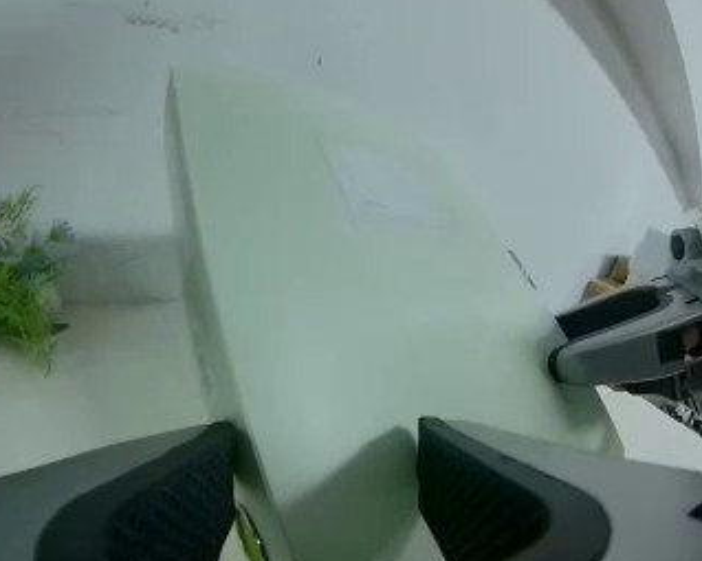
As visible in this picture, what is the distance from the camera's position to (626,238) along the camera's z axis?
1283mm

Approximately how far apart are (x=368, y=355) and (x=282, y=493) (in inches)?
1.94

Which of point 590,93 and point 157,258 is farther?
point 590,93

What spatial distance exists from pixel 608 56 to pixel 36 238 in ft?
3.90

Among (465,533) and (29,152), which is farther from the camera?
(29,152)

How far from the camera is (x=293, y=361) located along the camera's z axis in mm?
98

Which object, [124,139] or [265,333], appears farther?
[124,139]

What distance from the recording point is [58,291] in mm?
259

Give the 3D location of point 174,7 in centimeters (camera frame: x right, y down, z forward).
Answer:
(-15.6, -24.7, 22.0)

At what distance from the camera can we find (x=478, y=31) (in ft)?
1.33

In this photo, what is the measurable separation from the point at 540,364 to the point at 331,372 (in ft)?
0.37

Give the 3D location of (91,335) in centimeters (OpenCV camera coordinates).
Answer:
(-23.4, 5.4, 25.1)

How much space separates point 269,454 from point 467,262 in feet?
0.39

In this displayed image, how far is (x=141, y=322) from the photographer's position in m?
0.29

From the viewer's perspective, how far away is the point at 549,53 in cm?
51.2

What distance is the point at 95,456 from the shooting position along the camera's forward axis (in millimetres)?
60

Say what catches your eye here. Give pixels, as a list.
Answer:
- folder [344, 284]

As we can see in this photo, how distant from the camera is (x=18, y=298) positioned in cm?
18.8
